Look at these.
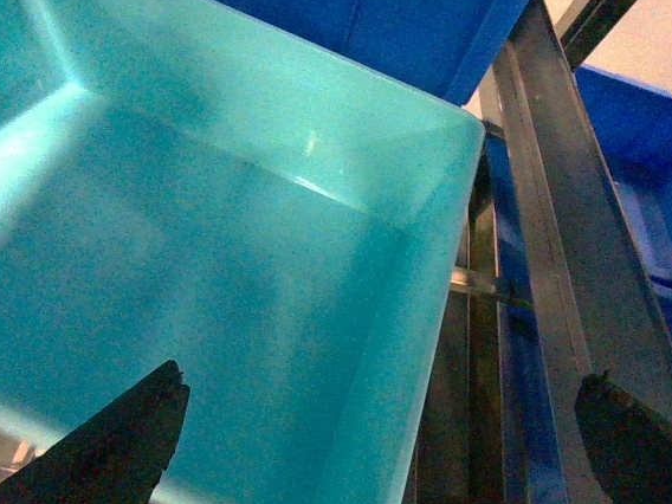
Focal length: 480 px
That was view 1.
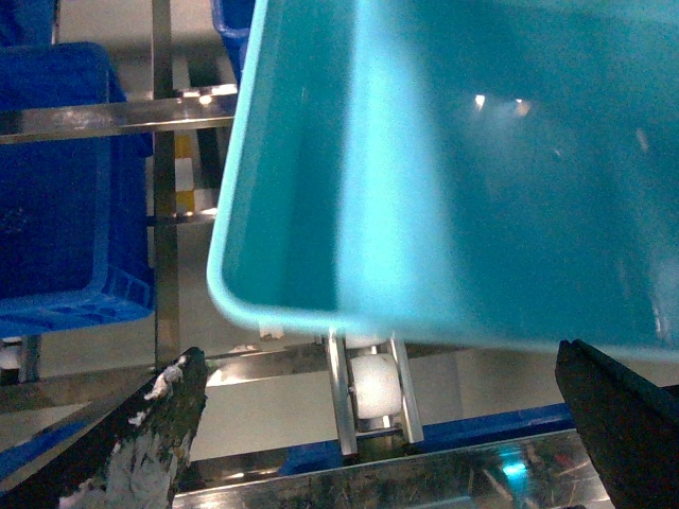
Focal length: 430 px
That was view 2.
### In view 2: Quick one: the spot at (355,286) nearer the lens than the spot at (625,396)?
No

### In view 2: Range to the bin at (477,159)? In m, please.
Close to 0.245 metres.

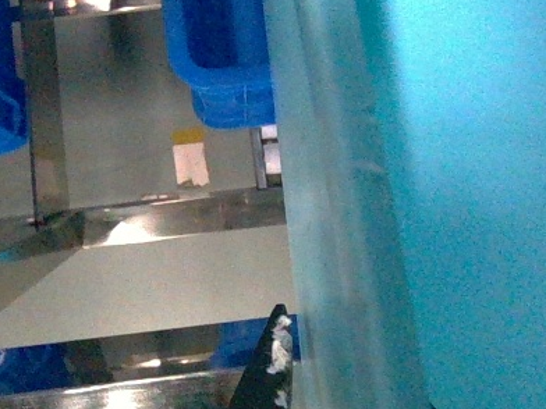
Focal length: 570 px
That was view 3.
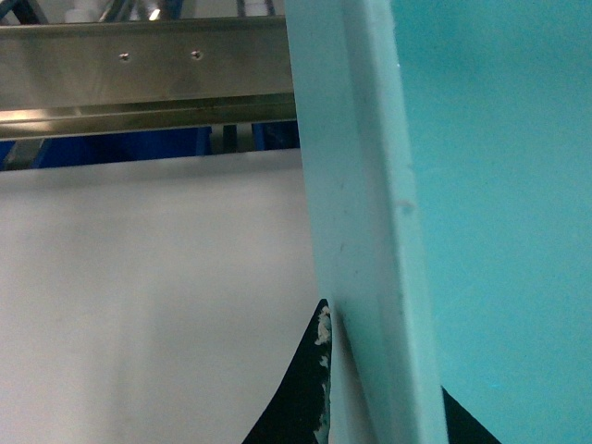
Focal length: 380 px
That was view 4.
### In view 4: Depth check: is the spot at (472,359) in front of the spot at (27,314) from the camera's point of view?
Yes

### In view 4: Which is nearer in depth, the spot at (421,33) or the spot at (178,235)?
Pretty sure it's the spot at (421,33).

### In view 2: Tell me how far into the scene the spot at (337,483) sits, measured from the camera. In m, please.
About 0.197 metres from the camera.

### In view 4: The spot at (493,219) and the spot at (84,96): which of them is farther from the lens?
The spot at (84,96) is deeper.

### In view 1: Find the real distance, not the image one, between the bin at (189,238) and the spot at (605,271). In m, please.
Somewhere around 0.290 metres.

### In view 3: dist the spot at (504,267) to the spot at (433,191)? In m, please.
Somewhere around 0.027 metres.

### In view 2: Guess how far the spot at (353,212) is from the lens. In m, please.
0.231 metres, roughly.

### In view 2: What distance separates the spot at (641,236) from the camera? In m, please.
It's 0.236 metres away.

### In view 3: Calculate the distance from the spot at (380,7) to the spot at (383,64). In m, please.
Roughly 0.015 metres.

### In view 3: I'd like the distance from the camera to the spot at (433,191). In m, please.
Close to 0.145 metres.

